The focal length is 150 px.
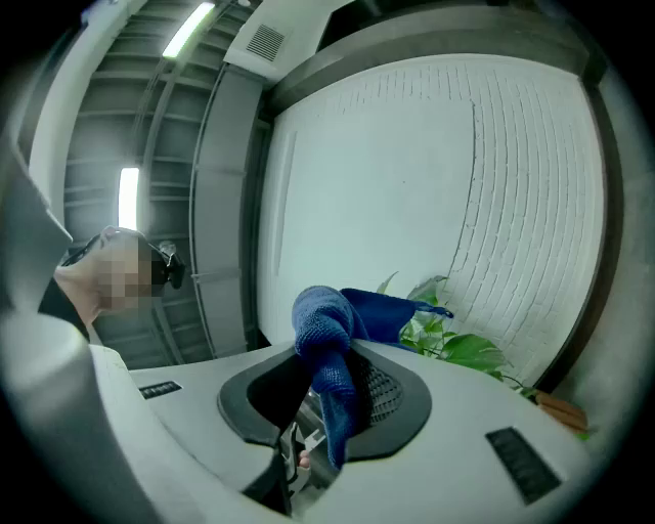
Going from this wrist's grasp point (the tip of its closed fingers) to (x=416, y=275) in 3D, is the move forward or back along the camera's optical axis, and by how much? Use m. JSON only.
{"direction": "forward", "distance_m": 0.799}

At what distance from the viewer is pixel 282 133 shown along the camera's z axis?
1586 mm

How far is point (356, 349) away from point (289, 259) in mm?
1848

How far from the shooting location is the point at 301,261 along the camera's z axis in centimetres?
170.3

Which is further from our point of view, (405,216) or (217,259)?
(217,259)

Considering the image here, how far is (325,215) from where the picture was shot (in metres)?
1.358

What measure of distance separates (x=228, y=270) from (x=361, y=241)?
1765 mm

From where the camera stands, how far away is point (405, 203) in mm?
880

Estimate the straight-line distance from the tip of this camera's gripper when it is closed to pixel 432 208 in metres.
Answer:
0.974

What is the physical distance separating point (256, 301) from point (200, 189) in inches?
78.10

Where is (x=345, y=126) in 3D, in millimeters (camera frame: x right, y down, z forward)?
(142, -1129, 1058)

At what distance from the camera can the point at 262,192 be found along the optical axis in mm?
2101

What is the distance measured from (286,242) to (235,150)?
1.300 meters

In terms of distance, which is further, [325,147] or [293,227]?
[293,227]

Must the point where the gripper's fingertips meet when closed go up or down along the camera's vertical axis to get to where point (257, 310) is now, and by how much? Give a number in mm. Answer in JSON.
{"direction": "down", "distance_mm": 883}

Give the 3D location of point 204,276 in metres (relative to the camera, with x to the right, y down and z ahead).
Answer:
(-1.560, 0.201, 1.642)

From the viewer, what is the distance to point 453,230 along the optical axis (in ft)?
2.349

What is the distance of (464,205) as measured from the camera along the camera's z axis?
653 mm

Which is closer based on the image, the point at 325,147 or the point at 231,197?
the point at 325,147

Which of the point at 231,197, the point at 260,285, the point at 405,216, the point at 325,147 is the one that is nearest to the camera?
the point at 405,216

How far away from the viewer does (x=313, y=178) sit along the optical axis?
1395 mm

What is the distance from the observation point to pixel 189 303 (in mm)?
1777

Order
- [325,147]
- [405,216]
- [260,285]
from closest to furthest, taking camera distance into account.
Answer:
1. [405,216]
2. [325,147]
3. [260,285]

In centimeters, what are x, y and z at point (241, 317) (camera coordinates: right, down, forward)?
(-136.0, 88.8, 215.4)

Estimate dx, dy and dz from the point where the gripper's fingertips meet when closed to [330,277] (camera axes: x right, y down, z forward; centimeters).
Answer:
(2.2, 10.6, 132.9)

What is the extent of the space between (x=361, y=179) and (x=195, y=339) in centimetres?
316.9

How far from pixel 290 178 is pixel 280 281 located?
1.340 meters
